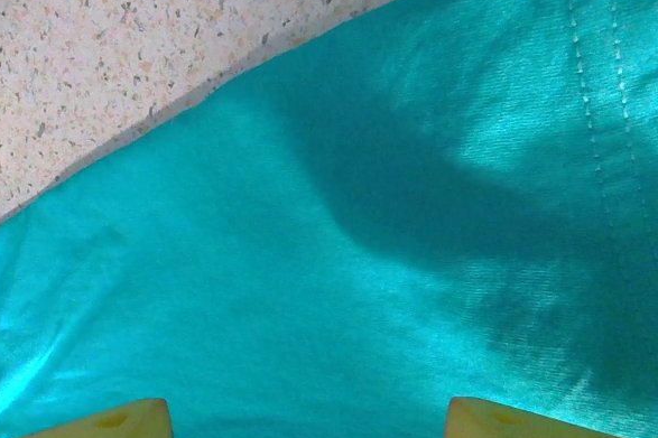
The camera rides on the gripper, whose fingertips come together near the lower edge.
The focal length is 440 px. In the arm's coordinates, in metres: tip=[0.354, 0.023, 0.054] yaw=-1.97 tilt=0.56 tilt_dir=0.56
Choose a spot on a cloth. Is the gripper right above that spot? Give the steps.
Cloth: at (402, 220)
Going straight down, the gripper lands at: (372, 354)
Offset right in the image ≈ 0.009 m
Offset up in the image ≈ 0.040 m
Image right, in the arm's axes = (cos(yaw), sin(yaw)) = (cos(-1.97), sin(-1.97)) = (-0.389, -0.921)
Image up, in the arm's axes = (-sin(yaw), cos(yaw)) = (0.921, -0.389)
Move = offset right × image right + offset up × image up = 0.009 × (-0.389, -0.921) + 0.040 × (0.921, -0.389) = (0.033, -0.024) m
Goal = tip + move = (0.354, 0.023) + (0.033, -0.024) = (0.387, -0.001) m
Distance to move = √(0.033² + (-0.024)²) = 0.041 m
Lined up (within 0.02 m)? 0.041 ≥ 0.02, so no
